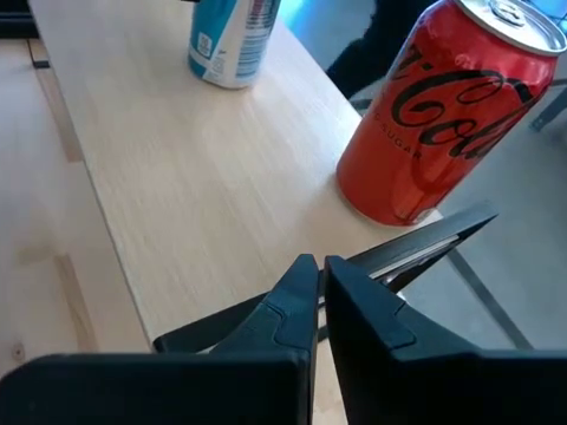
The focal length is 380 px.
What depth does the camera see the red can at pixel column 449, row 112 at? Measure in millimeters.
167mm
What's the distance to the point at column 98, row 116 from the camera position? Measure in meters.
0.227m
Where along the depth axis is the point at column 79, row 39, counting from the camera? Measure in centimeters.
26.1cm
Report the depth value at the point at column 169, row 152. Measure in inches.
8.9in
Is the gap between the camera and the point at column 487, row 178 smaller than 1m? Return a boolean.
false
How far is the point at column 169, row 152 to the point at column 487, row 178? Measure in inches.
81.8in
